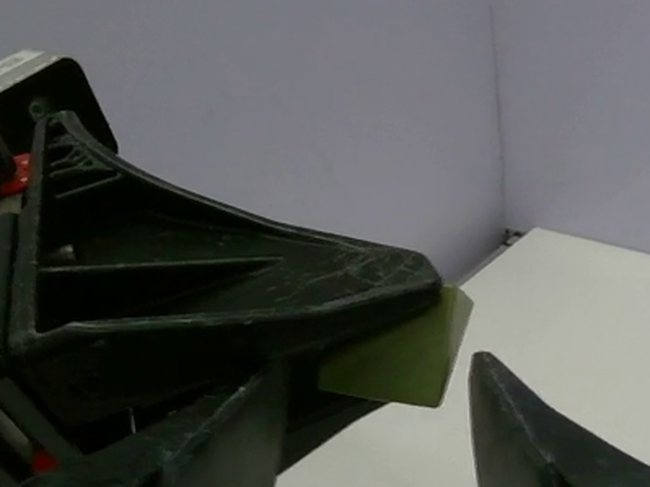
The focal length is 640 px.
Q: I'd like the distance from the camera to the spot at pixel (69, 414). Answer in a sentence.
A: The spot at pixel (69, 414) sits about 12.3cm away.
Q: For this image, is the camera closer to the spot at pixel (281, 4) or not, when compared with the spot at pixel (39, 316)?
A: Nope.
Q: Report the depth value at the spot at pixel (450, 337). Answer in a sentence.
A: Its depth is about 13.5cm.
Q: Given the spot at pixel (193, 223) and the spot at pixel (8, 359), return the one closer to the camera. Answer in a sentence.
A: The spot at pixel (8, 359) is closest.
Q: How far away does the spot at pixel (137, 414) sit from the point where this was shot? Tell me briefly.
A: 13.1cm or so.
